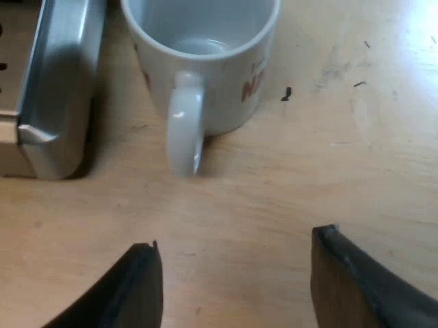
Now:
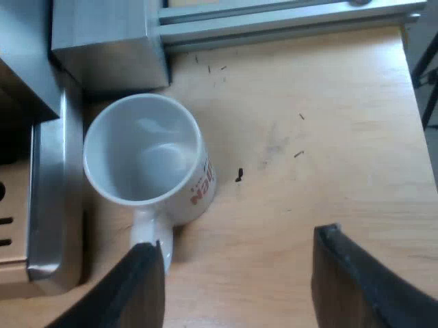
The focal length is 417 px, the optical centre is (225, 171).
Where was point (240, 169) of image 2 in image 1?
[288, 87]
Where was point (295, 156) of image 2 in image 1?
[355, 86]
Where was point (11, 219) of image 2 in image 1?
[4, 65]
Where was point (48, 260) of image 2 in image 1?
[45, 124]
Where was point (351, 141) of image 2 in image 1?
[420, 81]
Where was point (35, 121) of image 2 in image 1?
out of view
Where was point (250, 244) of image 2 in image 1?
[291, 171]
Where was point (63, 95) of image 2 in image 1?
out of view
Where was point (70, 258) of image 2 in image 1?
[72, 134]
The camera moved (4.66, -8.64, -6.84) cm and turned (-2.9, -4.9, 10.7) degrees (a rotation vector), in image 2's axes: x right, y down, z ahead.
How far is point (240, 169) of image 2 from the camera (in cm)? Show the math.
Match in image 1: (288, 87)
Lens distortion: small
Corrected for the turn = (288, 87) rotated by (2.9, 4.9, -10.7) degrees = (307, 49)
Shift in y = 49 - 169 = -120 px
Pixels from centre = 49 - 171 = -122 px
Depth = (focal length × move down - pixels from centre × move ahead) / shift = (417 × (-8.64) - (-122) × (-6.84)) / (-120) = (-3602.88 - 834.48) / (-120) = -4437.36 / (-120) = 37.0 cm
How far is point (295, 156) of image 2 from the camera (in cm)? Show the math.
Match in image 1: (355, 86)
Lens distortion: small
Corrected for the turn = (355, 86) rotated by (2.9, 4.9, -10.7) degrees = (376, 34)
Shift in y = 34 - 156 = -122 px
Pixels from centre = 34 - 171 = -137 px
Depth = (focal length × move down - pixels from centre × move ahead) / shift = (417 × (-8.64) - (-137) × (-6.84)) / (-122) = (-3602.88 - 937.08) / (-122) = -4539.96 / (-122) = 37.2 cm
